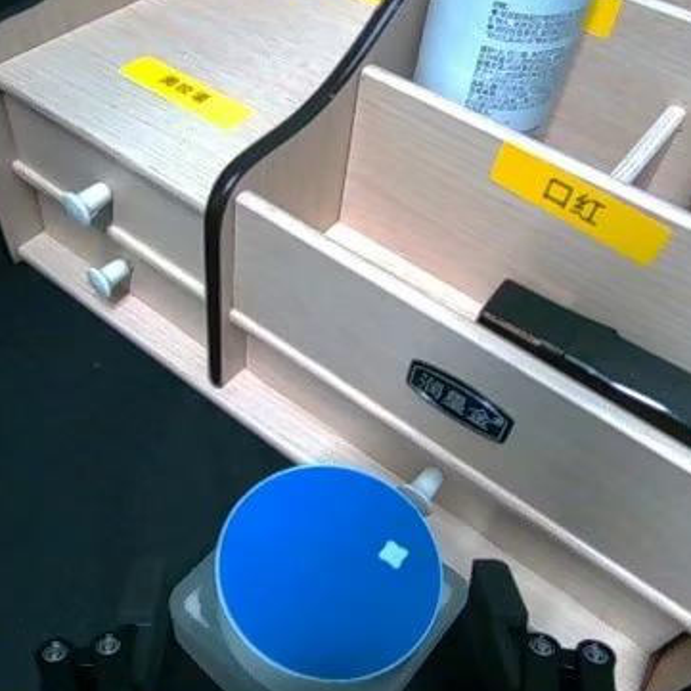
The blue lid at (330, 567) has a width of 52 mm.
The z-distance from the camera to the blue lid at (330, 567) is 176 mm.
